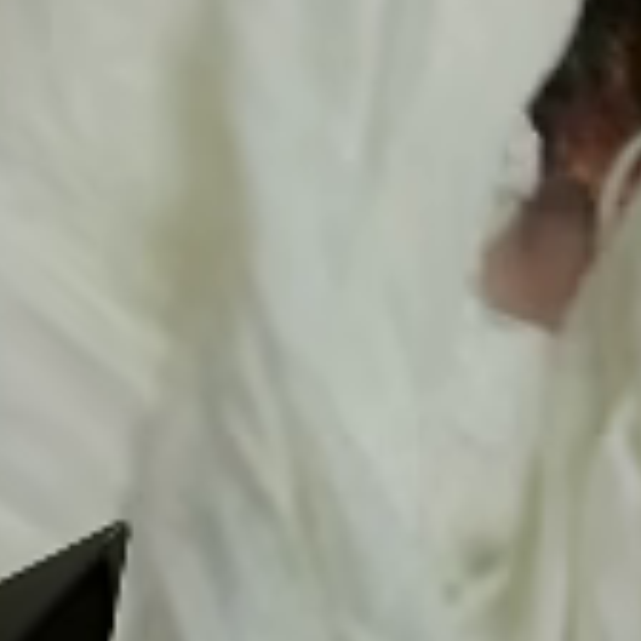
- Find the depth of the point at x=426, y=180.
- 0.365m
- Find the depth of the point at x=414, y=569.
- 0.368m
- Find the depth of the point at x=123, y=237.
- 0.360m
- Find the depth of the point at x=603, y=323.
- 0.424m
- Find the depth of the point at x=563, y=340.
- 0.423m
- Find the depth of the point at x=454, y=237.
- 0.377m
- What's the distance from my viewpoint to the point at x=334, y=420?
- 0.349m
